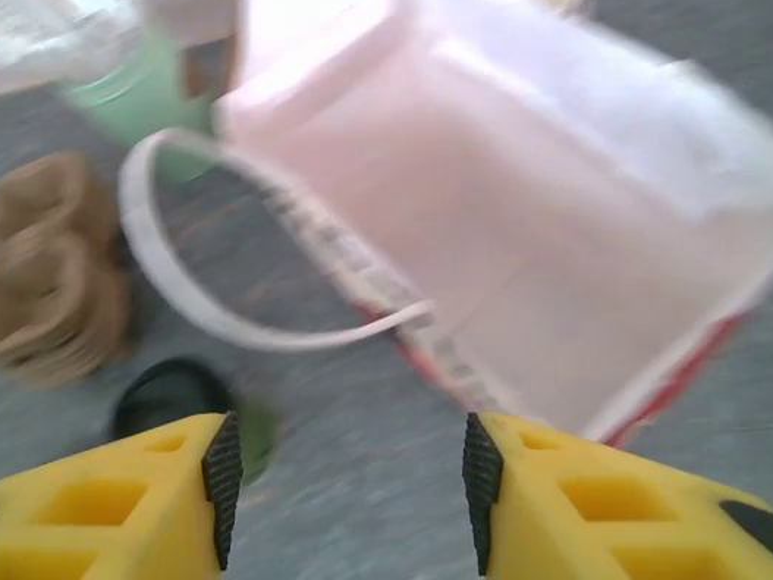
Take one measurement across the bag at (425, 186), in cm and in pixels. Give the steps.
True span: about 21.6 cm
Edges: (227, 95), (727, 324)
Apparent span = sqrt((727 - 227)^2 + (324 - 95)^2) = 550 px
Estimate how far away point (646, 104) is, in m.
0.216
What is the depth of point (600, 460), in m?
0.072
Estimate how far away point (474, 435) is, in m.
0.088
